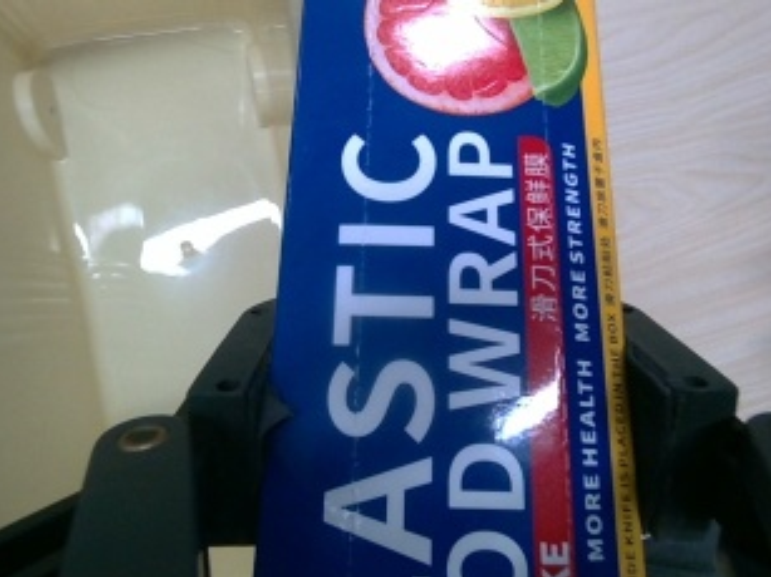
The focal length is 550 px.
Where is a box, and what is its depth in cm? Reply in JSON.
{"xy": [453, 482], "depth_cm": 7.8}
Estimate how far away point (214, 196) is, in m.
0.357
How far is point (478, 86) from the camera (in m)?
0.096
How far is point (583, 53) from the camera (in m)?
0.100
